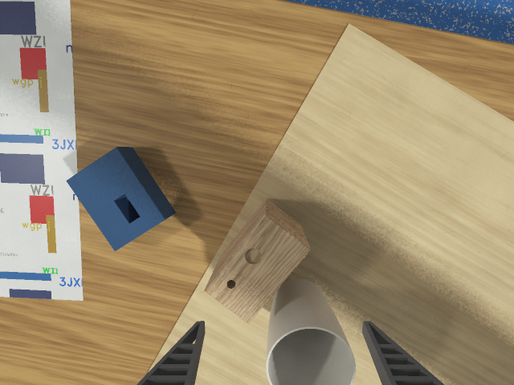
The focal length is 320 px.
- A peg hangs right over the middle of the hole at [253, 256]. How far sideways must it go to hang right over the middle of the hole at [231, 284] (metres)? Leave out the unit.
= 0.025
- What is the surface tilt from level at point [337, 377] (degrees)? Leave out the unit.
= 89
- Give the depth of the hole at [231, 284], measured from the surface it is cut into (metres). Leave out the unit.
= 0.007
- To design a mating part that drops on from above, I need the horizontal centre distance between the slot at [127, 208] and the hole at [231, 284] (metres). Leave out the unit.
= 0.099
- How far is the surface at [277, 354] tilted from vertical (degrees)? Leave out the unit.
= 3
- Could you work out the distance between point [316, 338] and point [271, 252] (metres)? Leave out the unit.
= 0.109
